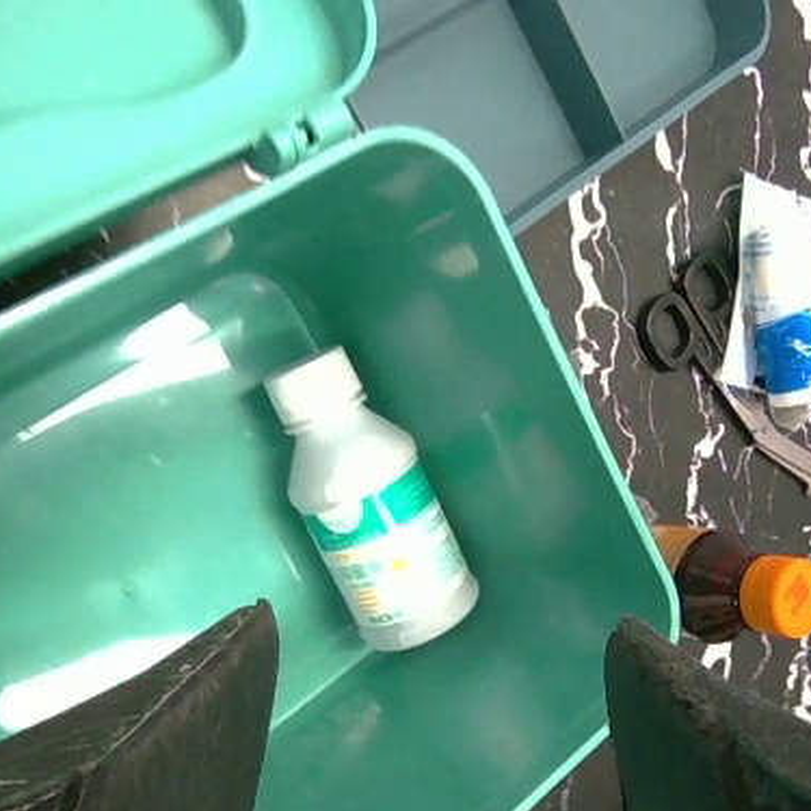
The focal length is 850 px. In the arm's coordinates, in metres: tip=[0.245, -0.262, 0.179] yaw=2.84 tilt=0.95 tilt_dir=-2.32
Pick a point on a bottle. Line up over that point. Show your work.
Bottle: pixel (364, 498)
Going straight down, the gripper lands at: (197, 561)
Error right in the image ≈ 0.042 m
Error up in the image ≈ 0.021 m
Image right, in the arm's axes = (cos(yaw), sin(yaw)) = (cos(2.84), sin(2.84)) = (-0.955, 0.297)
Image up, in the arm's axes = (-sin(yaw), cos(yaw)) = (-0.297, -0.955)
Move = error right × image right + error up × image up = 0.042 × (-0.955, 0.297) + 0.021 × (-0.297, -0.955) = (-0.046, -0.008) m
Target = tip + move = (0.245, -0.262) + (-0.046, -0.008) = (0.199, -0.270) m
Length of the move = √((-0.046)² + (-0.008)²) = 0.047 m
Lined up before the move (within 0.02 m)? 0.047 ≥ 0.02, so no
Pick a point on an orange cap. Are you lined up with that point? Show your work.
Orange cap: pixel (781, 595)
Going straight down, the gripper lands at: (197, 561)
Error right in the image ≈ 0.175 m
Error up in the image ≈ -0.013 m
Image right, in the arm's axes = (cos(yaw), sin(yaw)) = (cos(2.84), sin(2.84)) = (-0.955, 0.297)
Image up, in the arm's axes = (-sin(yaw), cos(yaw)) = (-0.297, -0.955)
Move = error right × image right + error up × image up = 0.175 × (-0.955, 0.297) + (-0.013) × (-0.297, -0.955) = (-0.163, 0.064) m
Target = tip + move = (0.245, -0.262) + (-0.163, 0.064) = (0.082, -0.198) m
Length of the move = √((-0.163)² + 0.064²) = 0.175 m
Lined up (within 0.02 m)? 0.175 ≥ 0.02, so no
